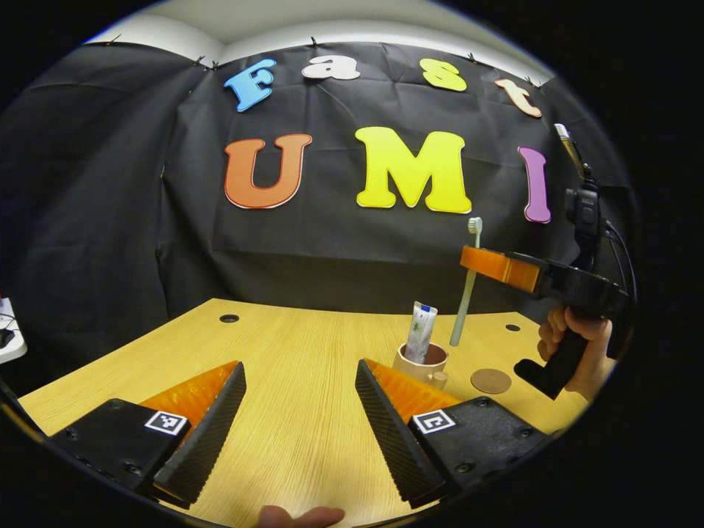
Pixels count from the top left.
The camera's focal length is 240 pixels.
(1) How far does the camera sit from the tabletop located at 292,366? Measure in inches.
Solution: 14.1 inches
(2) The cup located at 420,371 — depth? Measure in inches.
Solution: 10.2 inches
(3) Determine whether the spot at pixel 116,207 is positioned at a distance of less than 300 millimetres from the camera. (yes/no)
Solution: no
